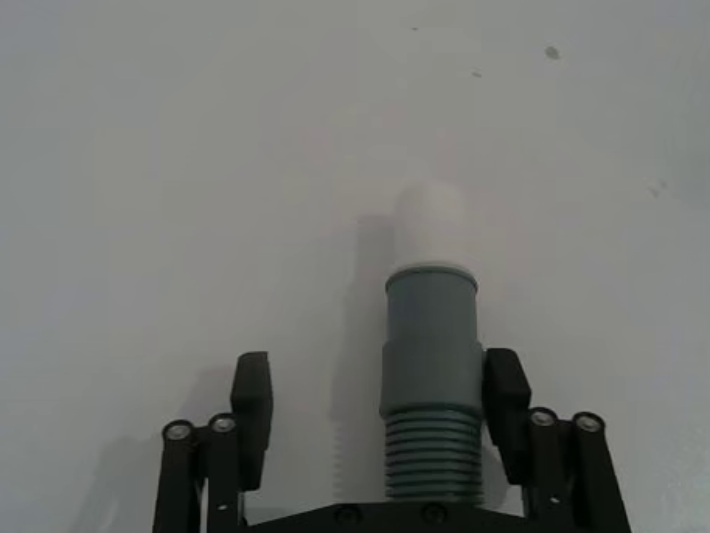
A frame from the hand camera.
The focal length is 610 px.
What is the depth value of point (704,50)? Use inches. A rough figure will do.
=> 9in.
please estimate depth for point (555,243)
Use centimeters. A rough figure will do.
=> 19cm.
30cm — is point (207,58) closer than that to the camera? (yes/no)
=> Yes.
